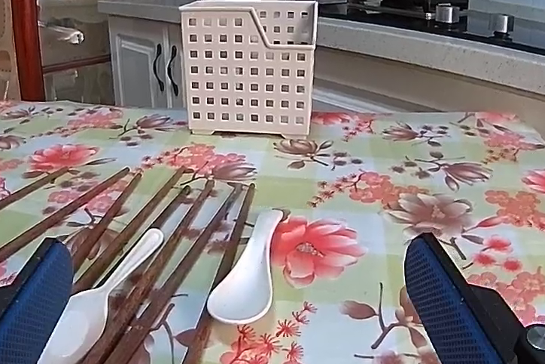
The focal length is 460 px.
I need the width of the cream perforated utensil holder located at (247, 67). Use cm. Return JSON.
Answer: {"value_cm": 14.1}
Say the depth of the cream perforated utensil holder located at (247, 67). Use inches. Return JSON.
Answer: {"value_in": 19.6}
